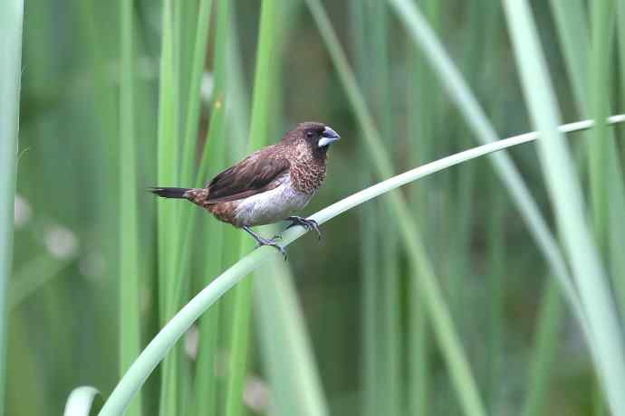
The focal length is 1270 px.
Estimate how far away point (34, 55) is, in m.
0.881
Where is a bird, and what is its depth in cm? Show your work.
Position in the image: (267, 183)
Edge pixels: (162, 197), (340, 137)
Size in pixels = sqrt((340 - 162)^2 + (197 - 137)^2) = 188 px
Real size: about 9.8 cm
Distance from the camera = focal length * real size / size in pixels = 1270 * 9.8 / 188 = 66.2 cm
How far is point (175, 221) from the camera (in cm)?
56.8
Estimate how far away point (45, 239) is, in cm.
92.2
